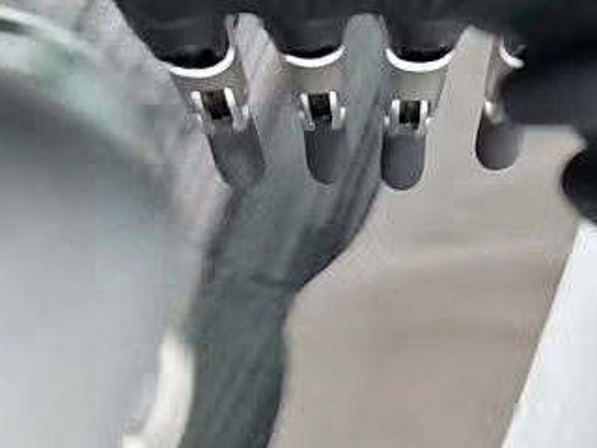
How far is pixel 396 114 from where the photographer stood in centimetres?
15.9

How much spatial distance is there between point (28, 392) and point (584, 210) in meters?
0.08

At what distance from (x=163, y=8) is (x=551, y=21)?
0.206 ft

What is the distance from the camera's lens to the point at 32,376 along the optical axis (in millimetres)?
78

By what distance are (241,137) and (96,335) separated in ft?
0.26

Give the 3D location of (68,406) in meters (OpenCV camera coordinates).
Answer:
(-0.032, 0.026, 0.084)

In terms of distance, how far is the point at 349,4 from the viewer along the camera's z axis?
0.278ft

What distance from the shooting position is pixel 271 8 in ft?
0.29

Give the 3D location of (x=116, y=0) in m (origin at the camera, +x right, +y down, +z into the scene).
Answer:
(-0.031, -0.038, 0.099)

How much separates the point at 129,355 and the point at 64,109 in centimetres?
4.1

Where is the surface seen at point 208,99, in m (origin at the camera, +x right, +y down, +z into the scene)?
(-0.022, -0.030, 0.140)

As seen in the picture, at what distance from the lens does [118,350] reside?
0.09 m

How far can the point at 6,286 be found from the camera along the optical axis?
7.5 cm

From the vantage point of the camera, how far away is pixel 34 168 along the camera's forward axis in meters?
0.08

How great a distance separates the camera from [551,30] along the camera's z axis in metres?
0.06

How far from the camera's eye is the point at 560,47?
2.51 inches
